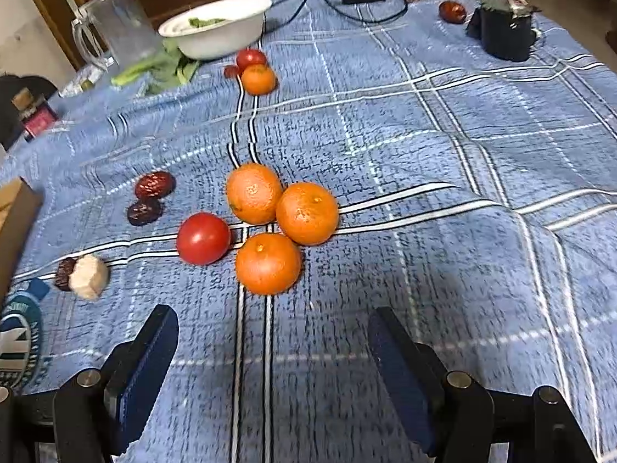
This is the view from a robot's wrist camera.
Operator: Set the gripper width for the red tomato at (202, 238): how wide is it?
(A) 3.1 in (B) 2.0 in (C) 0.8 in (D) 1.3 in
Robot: (D) 1.3 in
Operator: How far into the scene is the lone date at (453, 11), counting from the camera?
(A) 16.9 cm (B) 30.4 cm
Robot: (B) 30.4 cm
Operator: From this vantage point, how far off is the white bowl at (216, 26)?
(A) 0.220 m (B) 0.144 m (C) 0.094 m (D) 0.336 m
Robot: (D) 0.336 m
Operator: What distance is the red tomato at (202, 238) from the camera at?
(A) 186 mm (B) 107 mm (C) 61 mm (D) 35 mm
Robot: (A) 186 mm
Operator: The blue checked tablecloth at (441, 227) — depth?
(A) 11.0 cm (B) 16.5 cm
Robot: (B) 16.5 cm
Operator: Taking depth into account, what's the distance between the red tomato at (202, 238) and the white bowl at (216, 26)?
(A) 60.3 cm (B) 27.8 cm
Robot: (B) 27.8 cm
